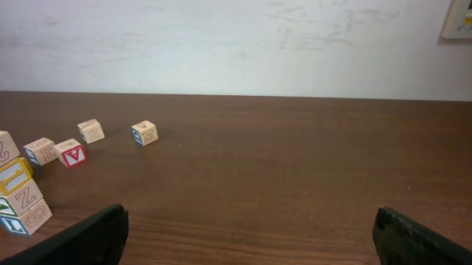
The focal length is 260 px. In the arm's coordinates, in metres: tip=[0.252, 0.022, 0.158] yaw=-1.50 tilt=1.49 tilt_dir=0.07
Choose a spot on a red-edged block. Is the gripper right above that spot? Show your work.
Red-edged block: pixel (72, 156)
Spot straight below the gripper: below the image
Gap right in the image ≈ -0.282 m
Gap up in the image ≈ 0.255 m
Image right, in the arm's axes = (cos(yaw), sin(yaw)) = (cos(-1.50), sin(-1.50)) = (0.071, -0.997)
Image up, in the arm's axes = (-sin(yaw), cos(yaw)) = (0.997, 0.071)
Move = gap right * image right + gap up * image up = -0.282 * (0.071, -0.997) + 0.255 * (0.997, 0.071) = (0.234, 0.299) m
Target = tip + move = (0.252, 0.022) + (0.234, 0.299) = (0.486, 0.321) m
Length of the move = sqrt(0.234^2 + 0.299^2) = 0.380 m
Lined up (within 0.02 m)? 0.380 >= 0.02, so no
